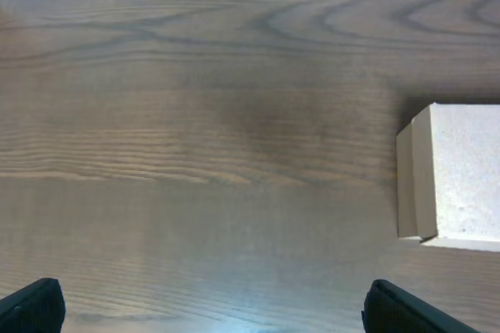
From the wrist camera, does the box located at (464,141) show up left or right of the gripper?
Right
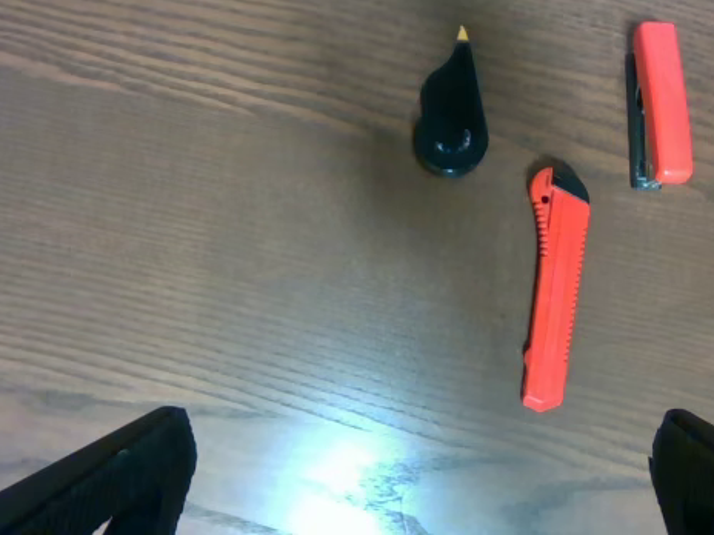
From the wrist camera, does the red cutter located at (557,191) show up left or right of the gripper?
Right
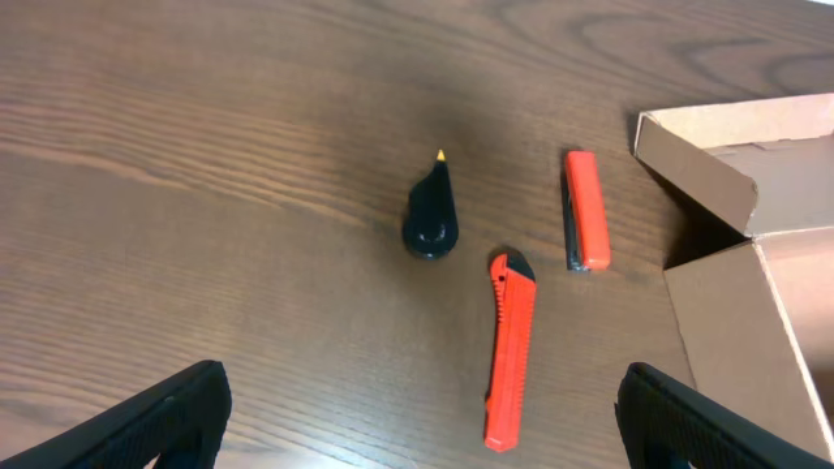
From the wrist camera, does the box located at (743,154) show up left or right of the gripper?
Right
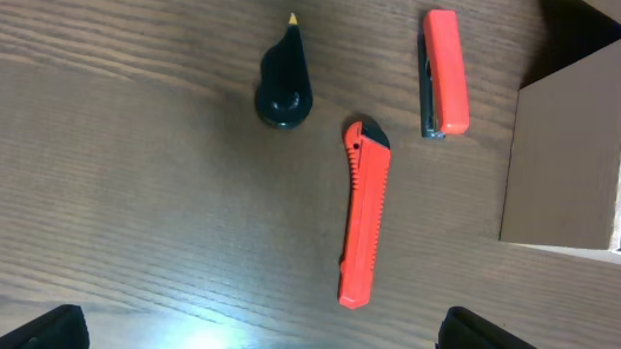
From the wrist camera, does the box located at (575,109) show up left or right of the gripper?
Right
